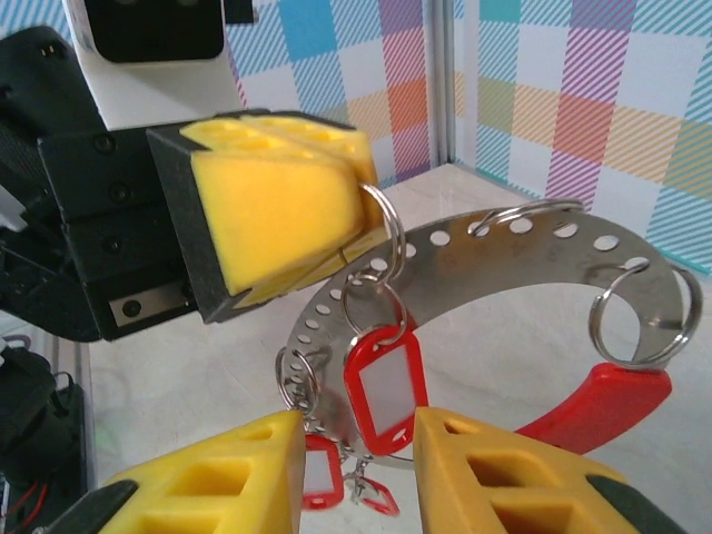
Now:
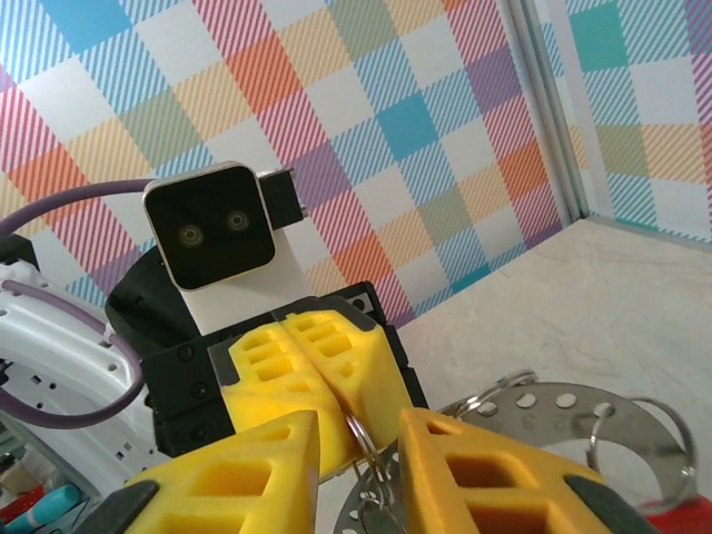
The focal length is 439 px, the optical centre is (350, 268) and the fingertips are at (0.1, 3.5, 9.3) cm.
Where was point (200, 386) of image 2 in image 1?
[120, 188]
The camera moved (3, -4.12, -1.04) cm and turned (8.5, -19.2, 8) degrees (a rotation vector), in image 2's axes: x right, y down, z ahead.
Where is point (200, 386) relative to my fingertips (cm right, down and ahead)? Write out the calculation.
Match in image 1: (120, 188)
Lens distortion: small
With the camera's turn undone = (120, 188) rotated by (-8.5, 19.2, -8) degrees = (283, 279)
Shift in y = 279 - 386 = -107 px
Pixels from centre = 279 - 268 = 11 px
Depth = (focal length × move down - pixels from centre × move ahead) / shift = (439 × (-4.12) - 11 × (-1.04)) / (-107) = (-1808.68 - (-11.44)) / (-107) = -1797.24 / (-107) = 16.8 cm
Right of the camera = (x - centre x) × depth / focal length = (200 - 350) × 16.8 / 439 = -5.7 cm
Down from the camera = (y - centre y) × depth / focal length = (386 - 268) × 16.8 / 439 = 4.5 cm
Offset = (right, down, depth) - fingertips = (-5.7, 4.5, 16.8) - (0.1, 3.5, 9.3) = (-5.8, 1.0, 7.5) cm
Between the fingers? no
